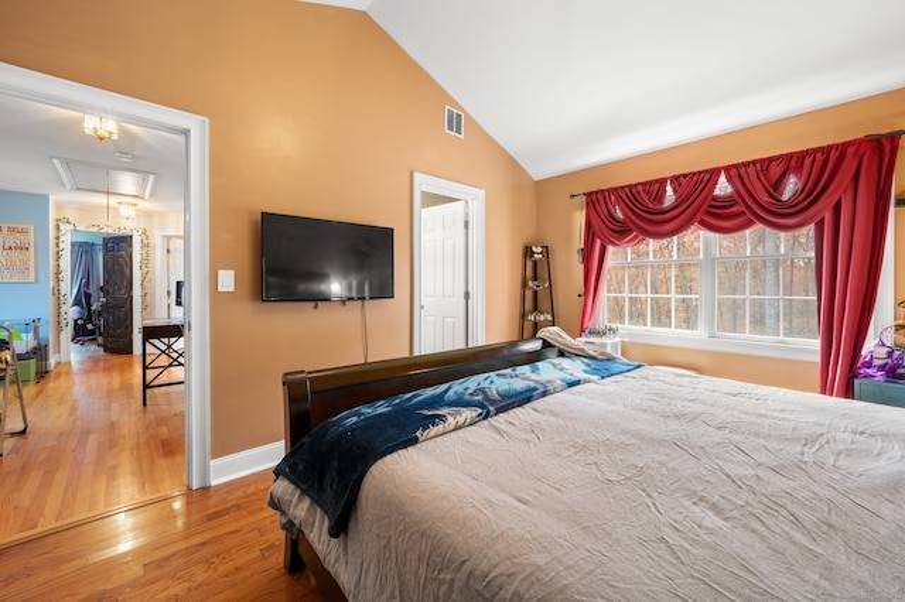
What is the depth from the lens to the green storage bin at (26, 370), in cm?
459.8
